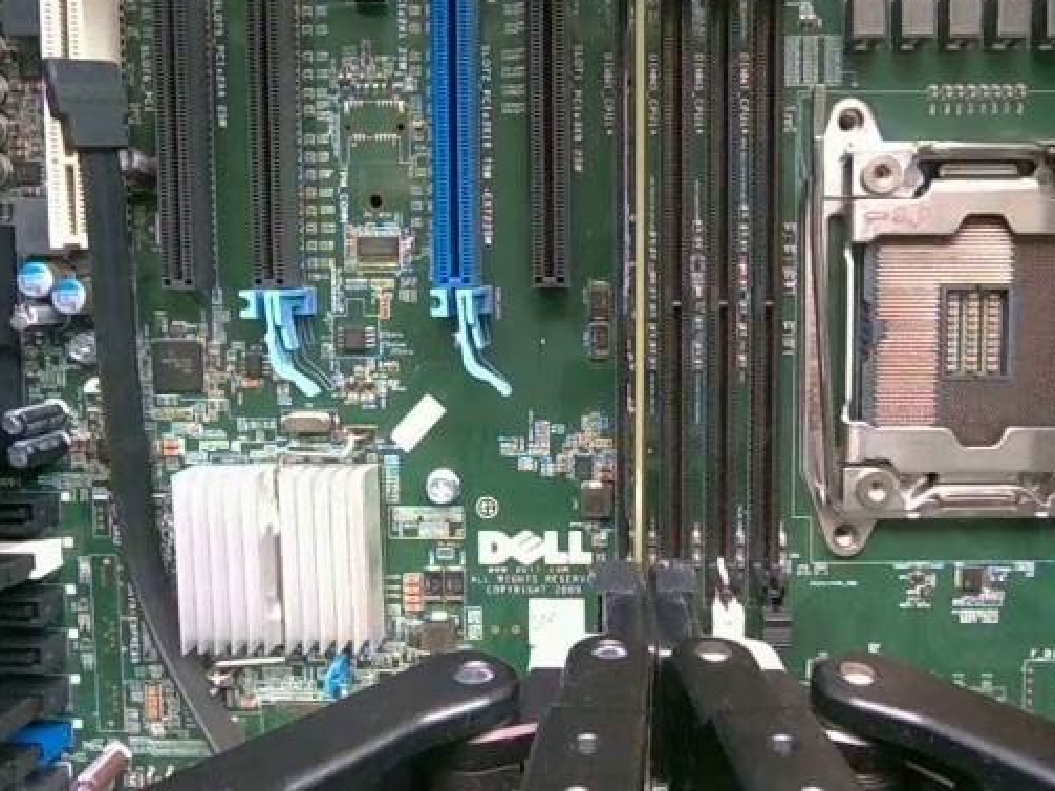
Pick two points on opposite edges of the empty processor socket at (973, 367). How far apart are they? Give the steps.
Physical size ≈ 8.4 cm
Edge pixels: (972, 142), (974, 516)
Apparent size = √((974 - 972)² + (516 - 142)²) = 374 px
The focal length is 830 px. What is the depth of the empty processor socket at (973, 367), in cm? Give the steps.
Depth = focal length · physical size / apparent size = 830 · 8.4 / 374 = 18.6 cm
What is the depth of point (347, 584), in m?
0.187
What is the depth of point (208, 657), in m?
0.194
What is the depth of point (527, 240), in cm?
18.9
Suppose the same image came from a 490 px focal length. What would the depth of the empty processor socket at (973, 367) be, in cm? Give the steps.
Depth = focal length · physical size / apparent size = 490 · 8.4 / 374 = 11.0 cm
